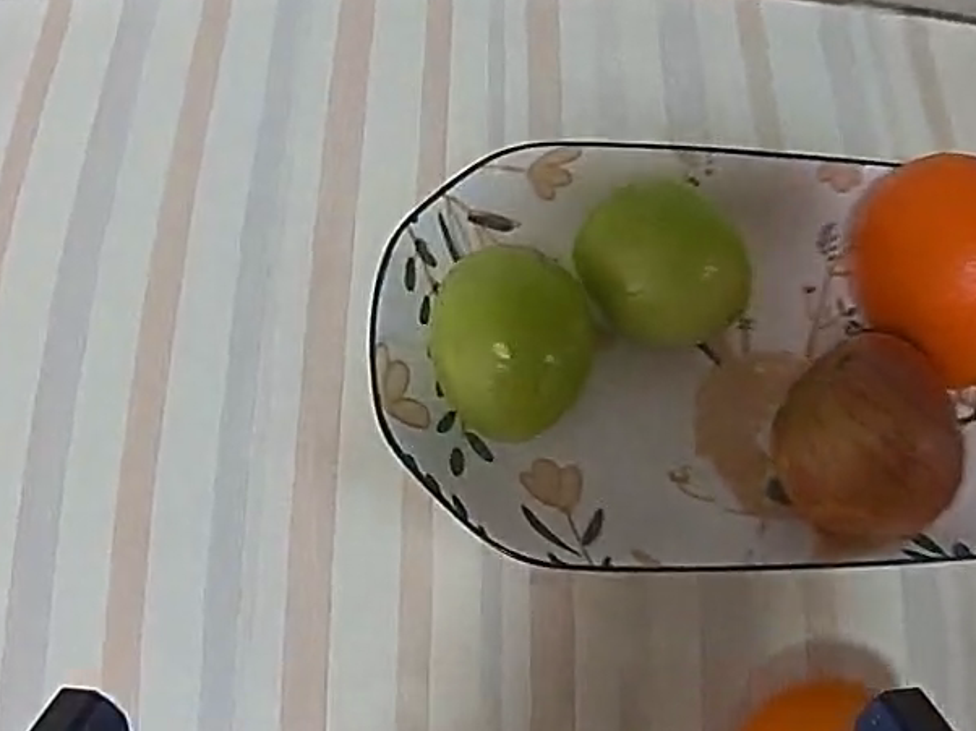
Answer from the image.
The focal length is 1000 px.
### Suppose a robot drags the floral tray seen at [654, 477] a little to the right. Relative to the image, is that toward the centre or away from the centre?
away from the centre

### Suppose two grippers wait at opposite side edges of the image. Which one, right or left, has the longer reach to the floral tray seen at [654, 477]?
left

